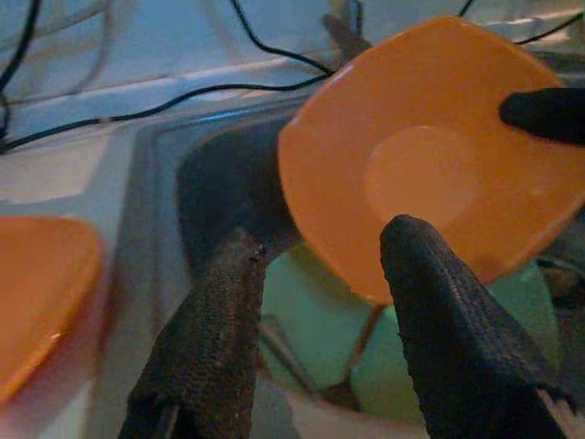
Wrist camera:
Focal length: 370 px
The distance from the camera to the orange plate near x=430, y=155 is 31.3 cm.
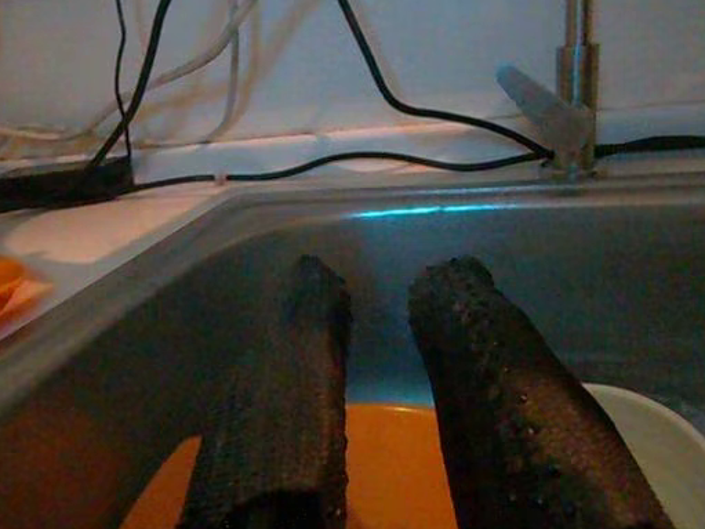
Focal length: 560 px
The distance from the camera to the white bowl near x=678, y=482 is 26.6 cm.
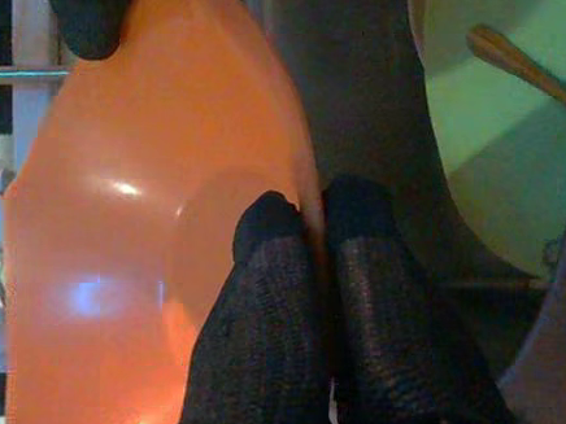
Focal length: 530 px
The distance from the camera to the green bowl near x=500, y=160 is 33.8 cm.
